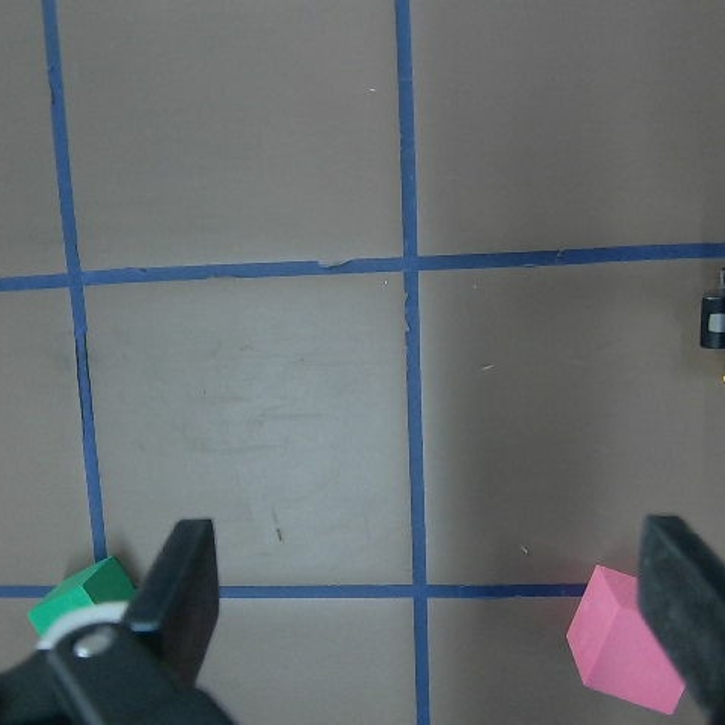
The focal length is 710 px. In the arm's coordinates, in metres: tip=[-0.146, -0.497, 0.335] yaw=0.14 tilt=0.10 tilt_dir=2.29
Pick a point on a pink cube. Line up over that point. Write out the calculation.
Pink cube: at (617, 653)
Spot straight below the gripper: (432, 358)
Offset right in the picture ≈ 0.116 m
Offset up in the picture ≈ -0.183 m
Picture right, in the arm's axes = (cos(yaw), sin(yaw)) = (cos(0.14), sin(0.14)) = (0.990, 0.140)
Picture up, in the arm's axes = (-sin(yaw), cos(yaw)) = (-0.140, 0.990)
Move = offset right * picture right + offset up * picture up = 0.116 * (0.990, 0.140) + (-0.183) * (-0.140, 0.990) = (0.140, -0.165) m
Target = tip + move = (-0.146, -0.497) + (0.140, -0.165) = (-0.006, -0.662) m
Distance to move = sqrt(0.140^2 + (-0.165)^2) = 0.216 m
Lined up before moving (within 0.02 m)? 0.216 >= 0.02, so no
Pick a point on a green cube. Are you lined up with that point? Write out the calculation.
Green cube: at (103, 582)
Spot straight below the gripper: (432, 358)
Offset right in the picture ≈ -0.238 m
Offset up in the picture ≈ -0.158 m
Picture right, in the arm's axes = (cos(yaw), sin(yaw)) = (cos(0.14), sin(0.14)) = (0.990, 0.140)
Picture up, in the arm's axes = (-sin(yaw), cos(yaw)) = (-0.140, 0.990)
Move = offset right * picture right + offset up * picture up = -0.238 * (0.990, 0.140) + (-0.158) * (-0.140, 0.990) = (-0.213, -0.190) m
Target = tip + move = (-0.146, -0.497) + (-0.213, -0.190) = (-0.359, -0.687) m
Distance to move = sqrt((-0.213)^2 + (-0.190)^2) = 0.285 m
Lined up (within 0.02 m)? 0.285 >= 0.02, so no
